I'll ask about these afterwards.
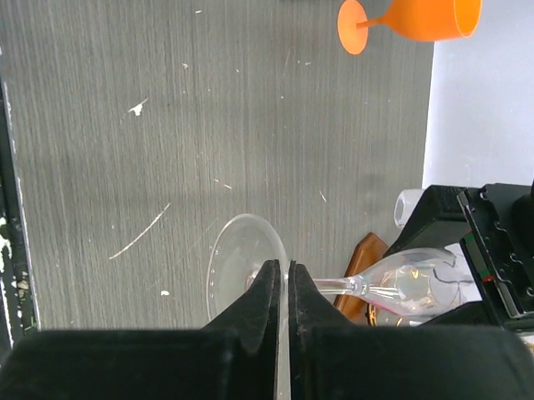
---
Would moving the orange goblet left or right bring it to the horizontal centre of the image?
left

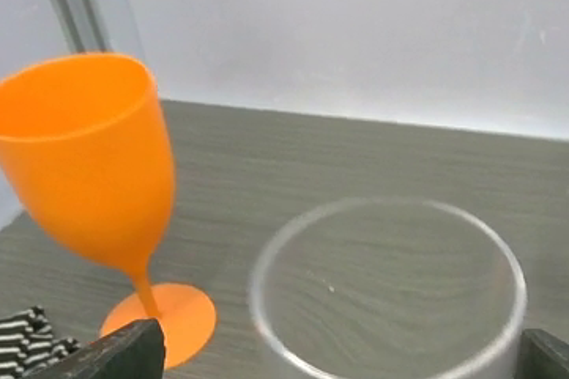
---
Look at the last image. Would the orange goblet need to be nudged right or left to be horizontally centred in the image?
right

